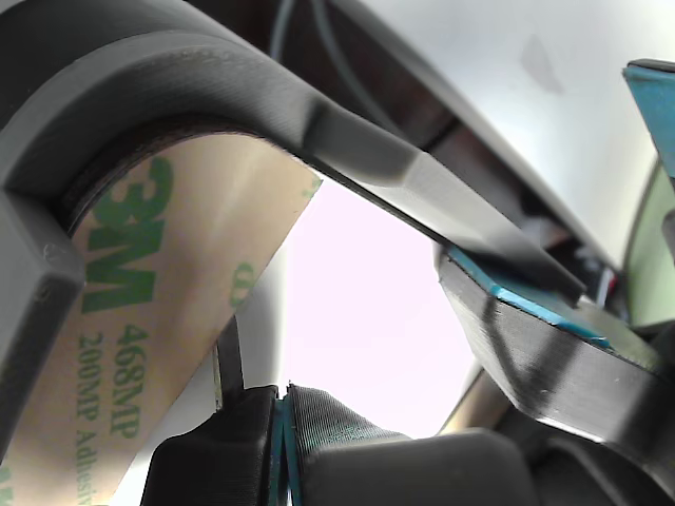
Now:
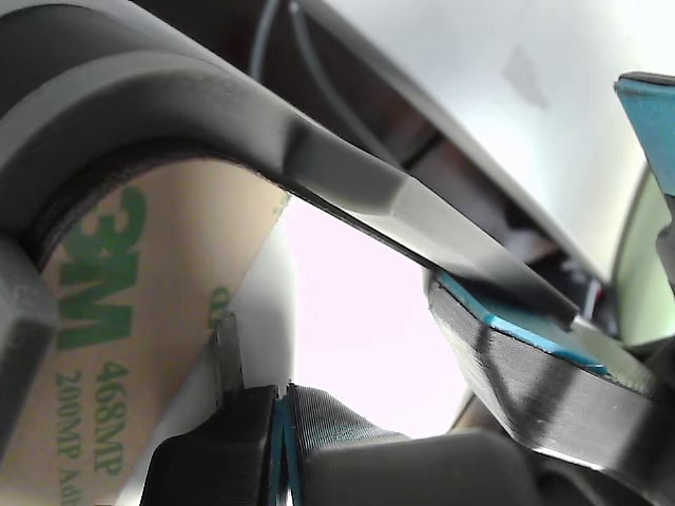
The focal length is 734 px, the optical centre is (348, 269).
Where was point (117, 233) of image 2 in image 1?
[145, 201]
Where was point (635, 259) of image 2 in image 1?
[647, 250]
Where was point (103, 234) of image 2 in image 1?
[131, 202]
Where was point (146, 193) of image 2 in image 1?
[173, 164]
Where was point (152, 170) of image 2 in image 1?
[179, 142]
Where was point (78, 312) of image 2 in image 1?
[104, 276]
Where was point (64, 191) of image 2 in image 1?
[94, 160]
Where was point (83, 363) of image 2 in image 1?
[107, 325]
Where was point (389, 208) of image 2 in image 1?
[402, 180]
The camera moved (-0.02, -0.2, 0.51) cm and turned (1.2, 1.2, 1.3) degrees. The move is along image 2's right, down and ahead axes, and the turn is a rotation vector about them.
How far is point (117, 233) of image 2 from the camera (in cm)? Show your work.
Same point in image 1: (145, 201)
Lens distortion: too large to triangulate
Depth ≈ 9.0 cm
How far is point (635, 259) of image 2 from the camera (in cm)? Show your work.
Same point in image 1: (647, 250)
Lens distortion: too large to triangulate
Depth ≈ 57.1 cm
